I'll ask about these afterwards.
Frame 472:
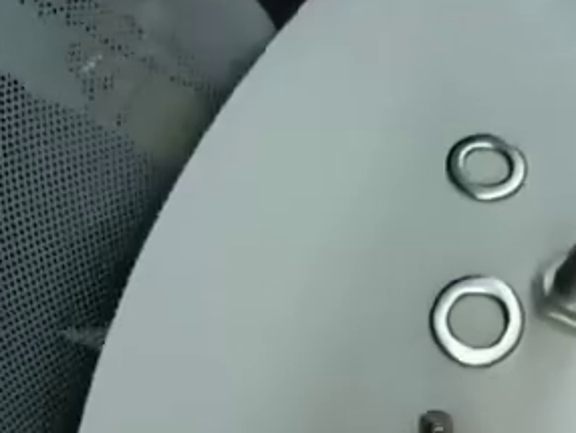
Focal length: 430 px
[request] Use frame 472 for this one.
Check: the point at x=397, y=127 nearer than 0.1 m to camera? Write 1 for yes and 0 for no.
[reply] 0
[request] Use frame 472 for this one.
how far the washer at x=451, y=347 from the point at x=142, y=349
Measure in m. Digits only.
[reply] 0.141
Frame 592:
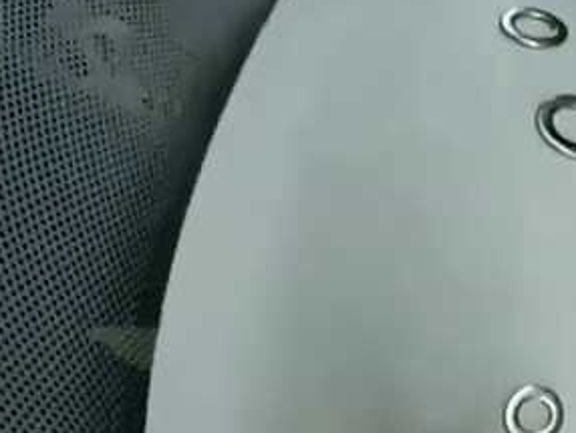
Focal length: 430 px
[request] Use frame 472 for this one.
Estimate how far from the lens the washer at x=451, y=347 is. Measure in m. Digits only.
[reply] 0.144
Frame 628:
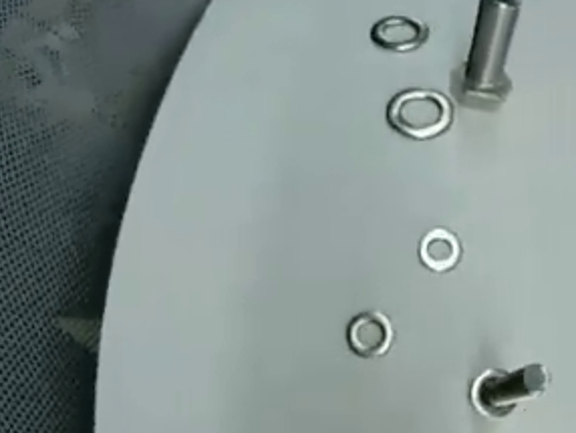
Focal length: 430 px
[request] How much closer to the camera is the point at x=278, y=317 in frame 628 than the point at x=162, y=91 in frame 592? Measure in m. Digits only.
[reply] 0.034
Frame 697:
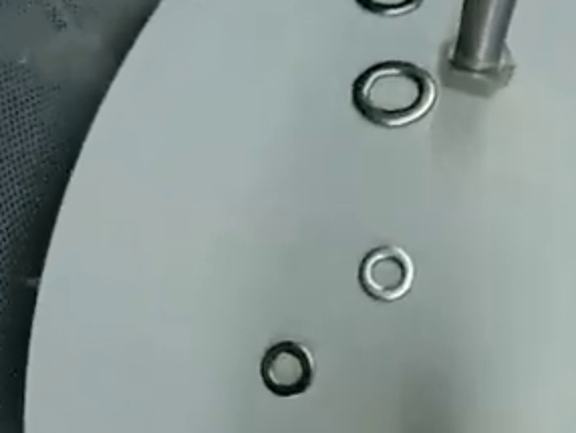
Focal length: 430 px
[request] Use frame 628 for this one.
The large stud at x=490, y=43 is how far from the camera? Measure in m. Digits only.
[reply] 0.178
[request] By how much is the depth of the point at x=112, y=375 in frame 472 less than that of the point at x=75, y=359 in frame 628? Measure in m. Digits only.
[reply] 0.038
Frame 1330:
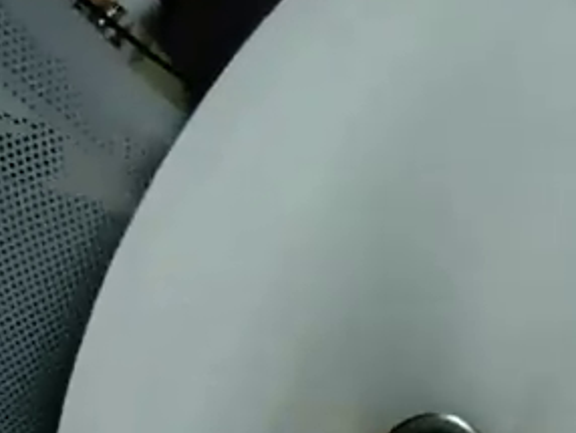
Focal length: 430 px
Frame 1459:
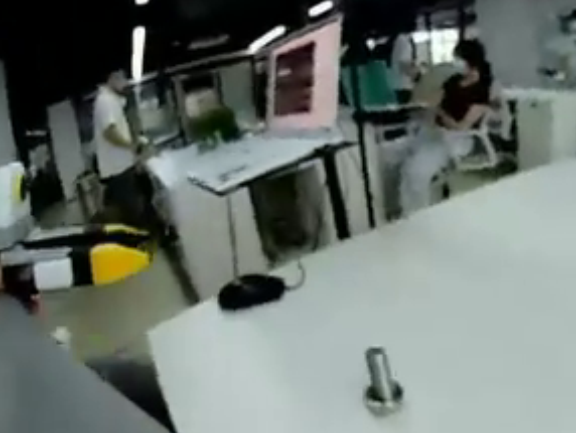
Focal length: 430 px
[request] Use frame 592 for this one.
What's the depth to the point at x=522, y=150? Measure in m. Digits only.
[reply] 0.151
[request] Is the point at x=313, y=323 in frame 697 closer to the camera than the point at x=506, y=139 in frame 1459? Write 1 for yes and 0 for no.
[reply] 1
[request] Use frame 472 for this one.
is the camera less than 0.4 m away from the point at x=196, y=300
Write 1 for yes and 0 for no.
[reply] 1
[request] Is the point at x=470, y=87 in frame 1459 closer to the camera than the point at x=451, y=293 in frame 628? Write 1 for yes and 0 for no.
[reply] 0
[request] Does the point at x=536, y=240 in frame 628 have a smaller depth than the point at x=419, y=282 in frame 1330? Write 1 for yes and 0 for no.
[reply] 0
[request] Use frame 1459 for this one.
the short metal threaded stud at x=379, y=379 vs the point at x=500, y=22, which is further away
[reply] point at x=500, y=22
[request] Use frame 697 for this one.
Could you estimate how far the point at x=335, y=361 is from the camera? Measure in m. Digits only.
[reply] 0.140
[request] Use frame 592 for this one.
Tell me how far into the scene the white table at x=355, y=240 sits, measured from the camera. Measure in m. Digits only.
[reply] 0.154
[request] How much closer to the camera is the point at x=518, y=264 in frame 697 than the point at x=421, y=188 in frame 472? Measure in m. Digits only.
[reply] 0.048
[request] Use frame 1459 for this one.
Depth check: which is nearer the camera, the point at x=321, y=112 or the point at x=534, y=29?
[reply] point at x=321, y=112
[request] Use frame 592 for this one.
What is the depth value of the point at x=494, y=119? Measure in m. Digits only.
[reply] 0.162
